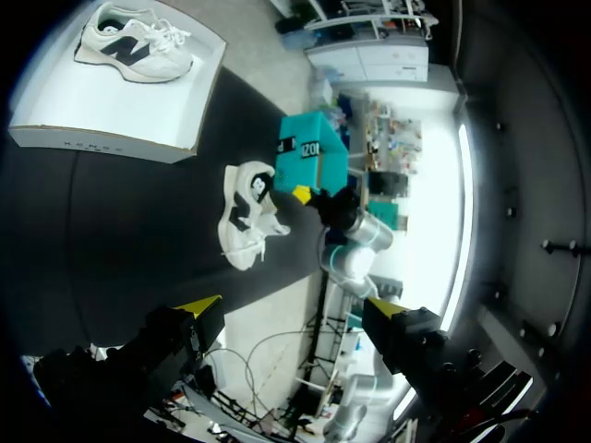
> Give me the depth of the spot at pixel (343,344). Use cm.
281.9 cm
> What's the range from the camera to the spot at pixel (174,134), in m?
0.322 m
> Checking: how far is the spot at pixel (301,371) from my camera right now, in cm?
325.6 cm
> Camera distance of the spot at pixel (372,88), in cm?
256.6 cm
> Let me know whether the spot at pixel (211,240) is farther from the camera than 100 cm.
no
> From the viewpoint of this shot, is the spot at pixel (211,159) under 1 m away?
yes
